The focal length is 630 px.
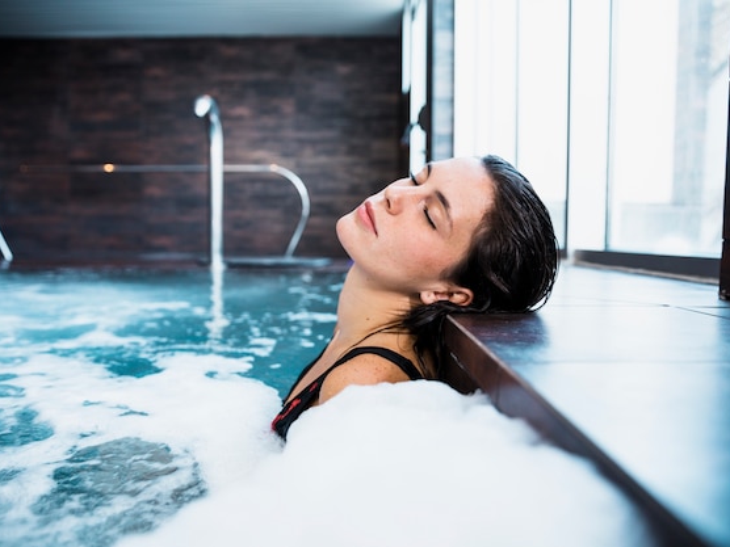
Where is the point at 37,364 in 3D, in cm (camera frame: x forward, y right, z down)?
(210, -110, 30)

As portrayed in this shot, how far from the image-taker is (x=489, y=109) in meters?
4.97

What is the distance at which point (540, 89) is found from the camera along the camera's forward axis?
4.07 meters

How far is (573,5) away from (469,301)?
2825 mm

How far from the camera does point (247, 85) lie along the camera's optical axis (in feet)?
26.7

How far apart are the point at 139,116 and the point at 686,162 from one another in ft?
23.7

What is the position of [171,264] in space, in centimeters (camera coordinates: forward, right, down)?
(548, -169, -8)

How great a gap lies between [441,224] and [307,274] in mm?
4020

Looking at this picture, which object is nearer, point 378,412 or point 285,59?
point 378,412

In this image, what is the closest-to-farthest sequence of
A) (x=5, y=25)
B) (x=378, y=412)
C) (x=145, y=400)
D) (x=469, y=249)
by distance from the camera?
(x=378, y=412) < (x=469, y=249) < (x=145, y=400) < (x=5, y=25)

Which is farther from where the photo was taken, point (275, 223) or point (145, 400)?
point (275, 223)

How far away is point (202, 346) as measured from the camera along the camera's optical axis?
246 cm

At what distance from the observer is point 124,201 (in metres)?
8.21

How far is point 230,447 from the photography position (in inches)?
51.8

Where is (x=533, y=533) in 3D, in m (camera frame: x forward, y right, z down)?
(0.64, 0.17, 0.26)

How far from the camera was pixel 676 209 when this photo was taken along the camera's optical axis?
268cm

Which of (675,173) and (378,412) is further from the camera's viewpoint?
(675,173)

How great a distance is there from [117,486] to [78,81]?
27.4 feet

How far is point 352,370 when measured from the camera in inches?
45.8

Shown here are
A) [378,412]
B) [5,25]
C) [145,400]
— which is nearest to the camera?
[378,412]

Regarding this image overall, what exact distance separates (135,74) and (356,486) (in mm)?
8411

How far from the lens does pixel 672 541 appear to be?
1.41 feet

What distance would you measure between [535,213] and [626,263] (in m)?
2.02
